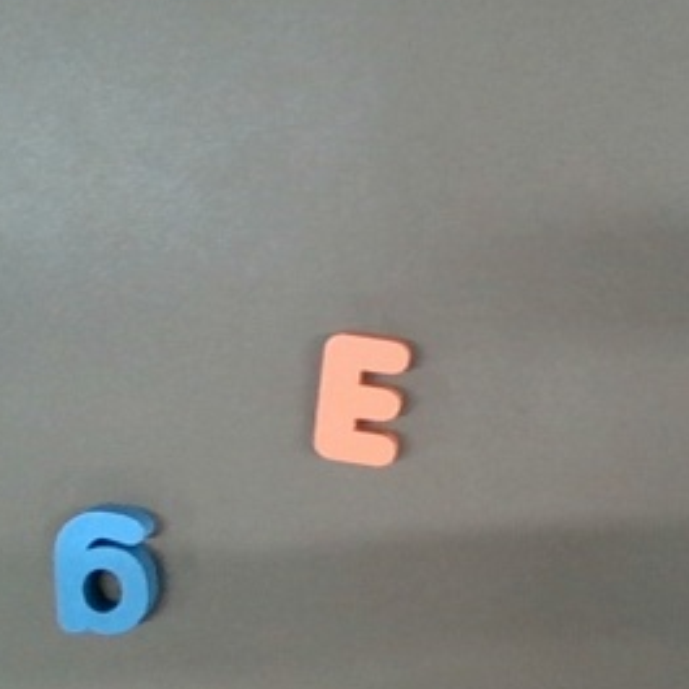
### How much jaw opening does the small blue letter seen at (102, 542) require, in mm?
About 25 millimetres across.

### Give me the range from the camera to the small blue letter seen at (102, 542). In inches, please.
I'd say 10.1 inches.

